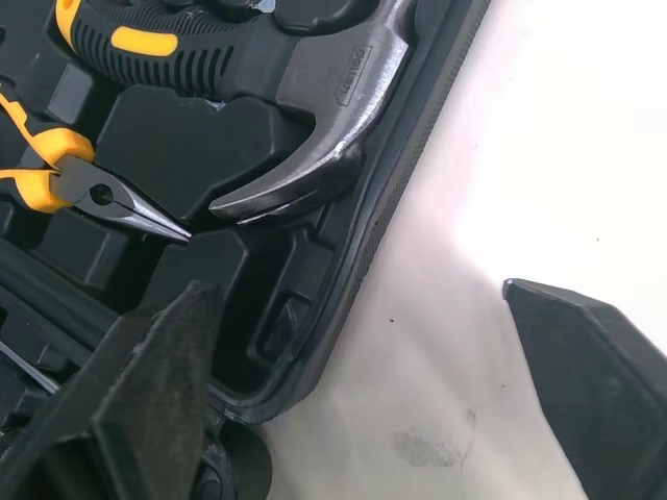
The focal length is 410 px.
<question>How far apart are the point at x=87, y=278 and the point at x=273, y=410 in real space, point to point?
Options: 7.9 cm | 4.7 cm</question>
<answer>7.9 cm</answer>
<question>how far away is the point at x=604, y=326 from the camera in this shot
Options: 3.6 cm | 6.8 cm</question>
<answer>6.8 cm</answer>
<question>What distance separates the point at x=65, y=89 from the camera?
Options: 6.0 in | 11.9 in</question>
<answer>6.0 in</answer>
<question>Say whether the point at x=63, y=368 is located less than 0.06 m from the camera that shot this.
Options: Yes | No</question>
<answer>No</answer>
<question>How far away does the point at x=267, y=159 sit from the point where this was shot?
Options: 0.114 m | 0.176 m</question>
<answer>0.114 m</answer>
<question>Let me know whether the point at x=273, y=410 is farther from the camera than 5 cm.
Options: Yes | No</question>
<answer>Yes</answer>
